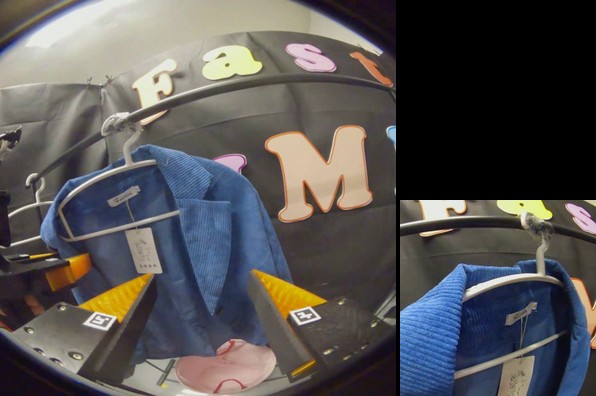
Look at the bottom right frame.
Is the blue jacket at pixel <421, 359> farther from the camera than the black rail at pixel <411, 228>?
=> No
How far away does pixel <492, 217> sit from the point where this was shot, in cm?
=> It's roughly 17.0 cm from the lens.
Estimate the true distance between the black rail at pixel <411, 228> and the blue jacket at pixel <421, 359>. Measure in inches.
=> It's about 6.1 in.
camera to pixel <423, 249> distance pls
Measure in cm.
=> Estimated at 52.7 cm.
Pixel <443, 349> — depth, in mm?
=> Its depth is about 82 mm.
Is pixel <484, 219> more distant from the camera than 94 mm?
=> Yes
